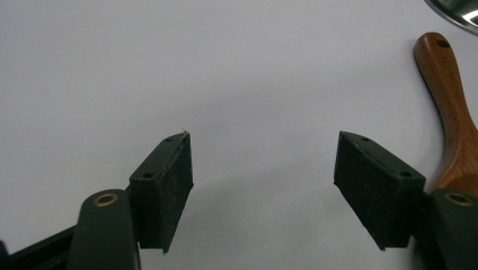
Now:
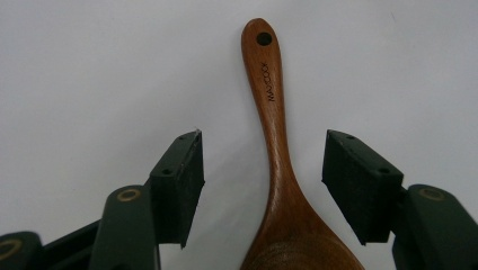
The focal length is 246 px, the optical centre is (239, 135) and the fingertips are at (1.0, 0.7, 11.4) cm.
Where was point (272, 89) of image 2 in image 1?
[453, 72]
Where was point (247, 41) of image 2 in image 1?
[427, 42]
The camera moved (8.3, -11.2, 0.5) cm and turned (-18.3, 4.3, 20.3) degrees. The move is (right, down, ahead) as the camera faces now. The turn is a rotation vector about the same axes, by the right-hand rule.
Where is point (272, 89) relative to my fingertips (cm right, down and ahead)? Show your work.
In image 1: (453, 72)
Lens distortion: small
Corrected for the turn = (453, 72) rotated by (18.3, -4.3, -20.3) degrees = (407, -97)
Disparity in y = -97 − 89 = -186 px
Pixels from centre = -97 − 135 = -232 px
Depth = (focal length × move down − pixels from centre × move ahead) / disparity = (246 × (-11.2) − (-232) × 0.5) / (-186) = (-2755.2 − (-116)) / (-186) = -2639.2 / (-186) = 14.2 cm
Right of the camera = (x − centre x) × depth / focal length = (272 − 239) × 14.2 / 246 = 1.9 cm
Down from the camera = (y − centre y) × depth / focal length = (89 − 135) × 14.2 / 246 = -2.7 cm
From the fingertips = (right, down, depth) − fingertips = (1.9, -2.7, 14.2) − (1.0, 0.7, 11.4) = (0.9, -3.4, 2.8) cm
Would closing now pinch that exact spot? no
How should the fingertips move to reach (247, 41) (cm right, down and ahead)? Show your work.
In image 1: (427, 42)
Lens distortion: small
Corrected for the turn = (427, 42) rotated by (18.3, -4.3, -20.3) degrees = (375, -129)
Disparity in y = -129 − 41 = -170 px
Pixels from centre = -129 − 135 = -264 px
Depth = (focal length × move down − pixels from centre × move ahead) / disparity = (246 × (-11.2) − (-264) × 0.5) / (-170) = (-2755.2 − (-132)) / (-170) = -2623.2 / (-170) = 15.4 cm
Right of the camera = (x − centre x) × depth / focal length = (247 − 239) × 15.4 / 246 = 0.5 cm
Down from the camera = (y − centre y) × depth / focal length = (41 − 135) × 15.4 / 246 = -5.9 cm
From the fingertips = (right, down, depth) − fingertips = (0.5, -5.9, 15.4) − (1.0, 0.7, 11.4) = (-0.5, -6.6, 4.0) cm
Would closing now pinch that exact spot? no
